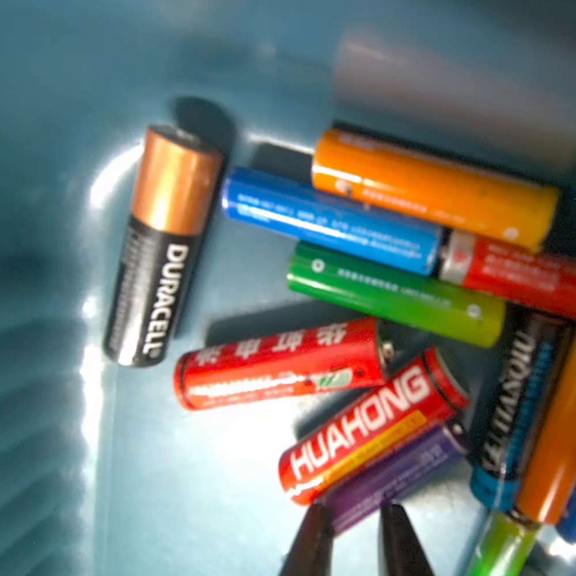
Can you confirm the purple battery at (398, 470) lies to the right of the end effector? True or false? True
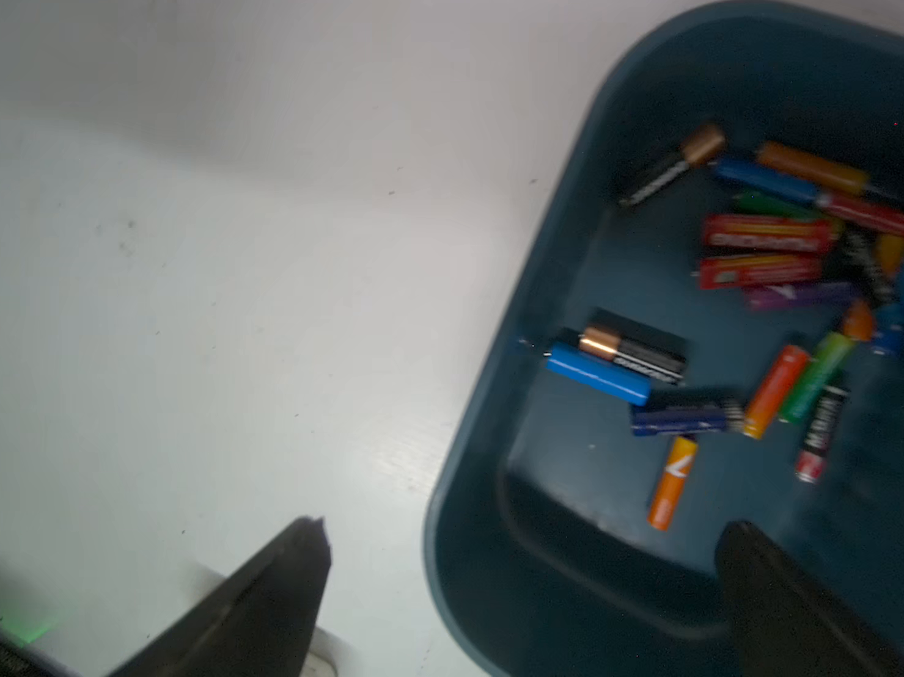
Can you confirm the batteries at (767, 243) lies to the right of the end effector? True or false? True
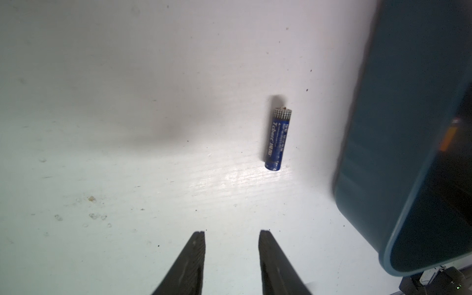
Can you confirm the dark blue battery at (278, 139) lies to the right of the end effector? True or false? True
